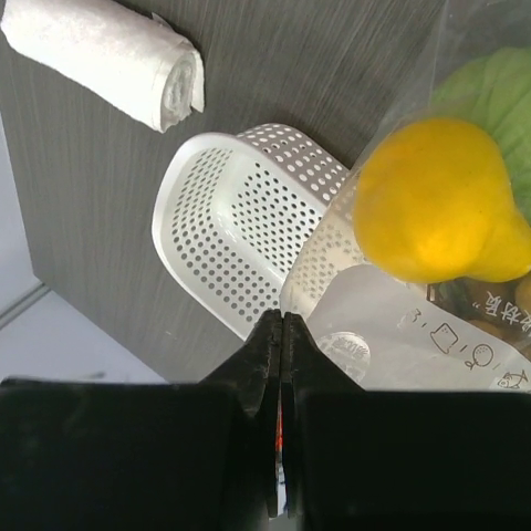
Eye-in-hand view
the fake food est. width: 71 millimeters
